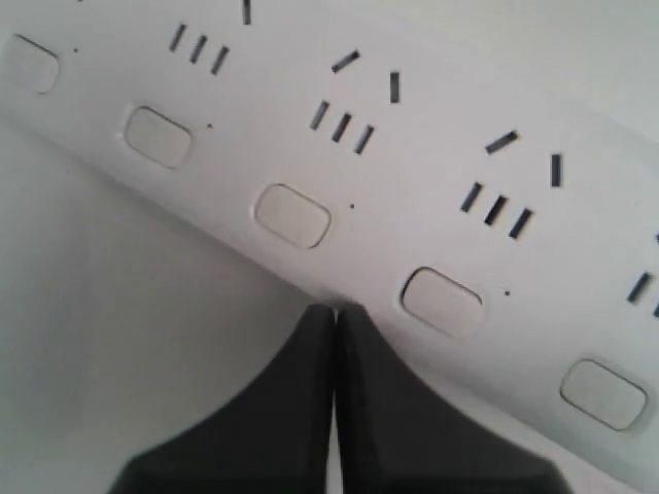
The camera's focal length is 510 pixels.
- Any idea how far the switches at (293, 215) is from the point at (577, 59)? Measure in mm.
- 76mm
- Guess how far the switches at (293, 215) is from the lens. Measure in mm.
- 127mm
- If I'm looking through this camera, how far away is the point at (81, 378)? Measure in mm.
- 145mm
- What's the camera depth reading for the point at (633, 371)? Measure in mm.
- 115mm
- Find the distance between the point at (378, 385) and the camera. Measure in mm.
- 80mm
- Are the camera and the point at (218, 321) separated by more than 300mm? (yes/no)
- no
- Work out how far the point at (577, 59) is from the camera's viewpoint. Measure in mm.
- 120mm
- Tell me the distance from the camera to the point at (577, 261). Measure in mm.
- 117mm
